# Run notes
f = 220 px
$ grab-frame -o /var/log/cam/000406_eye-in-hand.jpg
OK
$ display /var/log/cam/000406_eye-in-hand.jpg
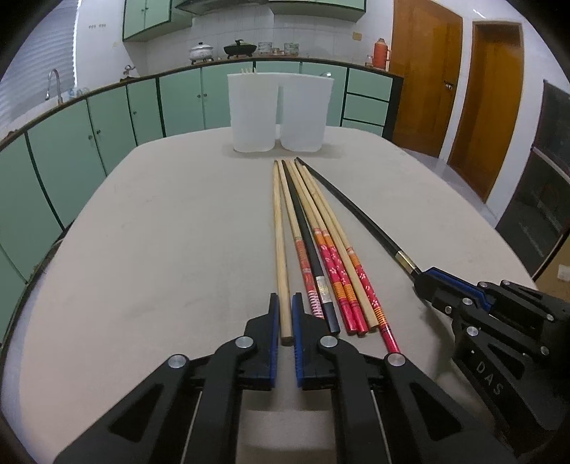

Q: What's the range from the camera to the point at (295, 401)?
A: 0.090 meters.
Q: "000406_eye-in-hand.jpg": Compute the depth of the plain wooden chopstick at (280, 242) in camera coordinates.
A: 0.167 meters.
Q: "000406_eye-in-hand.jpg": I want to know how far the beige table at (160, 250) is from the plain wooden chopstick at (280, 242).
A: 0.099 meters.
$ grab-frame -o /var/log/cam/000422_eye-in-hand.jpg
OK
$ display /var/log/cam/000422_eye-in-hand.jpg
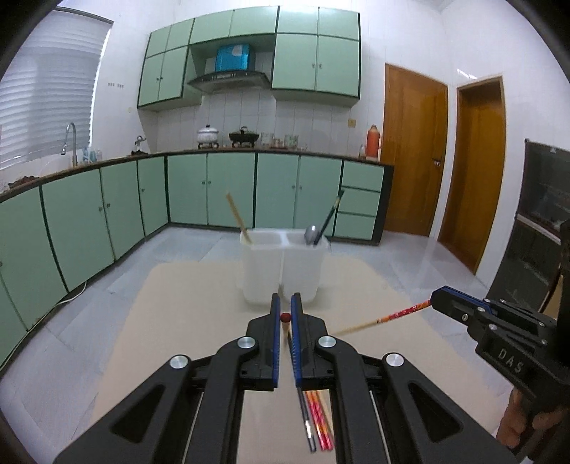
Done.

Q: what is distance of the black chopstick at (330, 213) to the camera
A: 0.407 meters.
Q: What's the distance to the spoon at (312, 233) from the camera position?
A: 0.414 meters.
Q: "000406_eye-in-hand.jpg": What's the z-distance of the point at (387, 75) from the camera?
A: 1.193 meters.
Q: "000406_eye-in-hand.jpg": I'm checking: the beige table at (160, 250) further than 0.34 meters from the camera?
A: No.
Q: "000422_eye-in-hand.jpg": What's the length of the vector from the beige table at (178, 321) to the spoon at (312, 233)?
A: 0.293 meters.
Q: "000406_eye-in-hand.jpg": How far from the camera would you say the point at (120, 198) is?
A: 0.217 meters.
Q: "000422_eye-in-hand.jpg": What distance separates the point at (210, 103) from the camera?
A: 2.017 meters.
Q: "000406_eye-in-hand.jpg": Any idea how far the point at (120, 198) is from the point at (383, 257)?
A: 0.303 meters.
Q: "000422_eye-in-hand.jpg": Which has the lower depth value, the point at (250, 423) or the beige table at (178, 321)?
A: The point at (250, 423).
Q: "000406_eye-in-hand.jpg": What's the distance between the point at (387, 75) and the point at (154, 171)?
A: 1.817 meters.
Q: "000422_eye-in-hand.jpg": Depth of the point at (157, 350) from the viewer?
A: 0.263 meters.
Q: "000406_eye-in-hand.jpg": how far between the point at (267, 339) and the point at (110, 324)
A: 0.118 meters.
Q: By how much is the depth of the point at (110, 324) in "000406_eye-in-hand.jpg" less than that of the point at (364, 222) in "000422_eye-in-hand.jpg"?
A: 1.761 meters.
